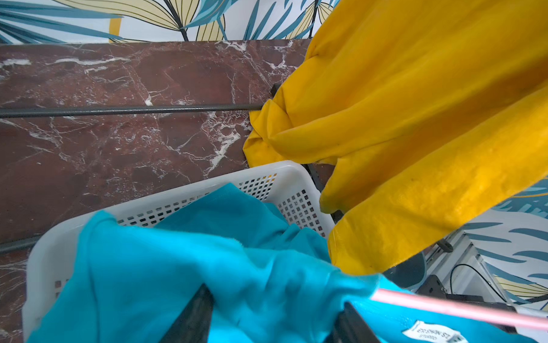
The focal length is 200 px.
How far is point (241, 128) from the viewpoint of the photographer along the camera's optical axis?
0.46m

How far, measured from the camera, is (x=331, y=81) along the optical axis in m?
0.30

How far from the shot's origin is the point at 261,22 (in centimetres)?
58.9

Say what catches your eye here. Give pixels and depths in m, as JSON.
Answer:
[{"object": "white perforated basket", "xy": [197, 199], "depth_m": 0.278}]

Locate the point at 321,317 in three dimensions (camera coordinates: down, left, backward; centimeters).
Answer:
(5.3, -1.8, -8.0)

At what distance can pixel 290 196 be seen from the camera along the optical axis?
37.4 centimetres

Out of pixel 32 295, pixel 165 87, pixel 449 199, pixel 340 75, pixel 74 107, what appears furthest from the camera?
pixel 165 87

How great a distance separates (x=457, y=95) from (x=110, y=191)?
431 mm

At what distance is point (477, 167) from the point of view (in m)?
0.12

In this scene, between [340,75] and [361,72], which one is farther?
[340,75]

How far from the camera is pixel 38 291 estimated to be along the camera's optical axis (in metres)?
0.18

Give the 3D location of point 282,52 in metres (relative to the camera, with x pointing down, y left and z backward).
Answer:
(-0.340, -0.024, -0.626)

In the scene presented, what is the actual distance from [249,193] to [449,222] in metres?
0.26

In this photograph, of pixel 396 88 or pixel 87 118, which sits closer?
pixel 396 88

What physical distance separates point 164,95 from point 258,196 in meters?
0.28

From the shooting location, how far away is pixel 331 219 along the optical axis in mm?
330

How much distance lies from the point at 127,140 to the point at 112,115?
55 millimetres

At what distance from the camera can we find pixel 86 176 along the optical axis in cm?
31.3
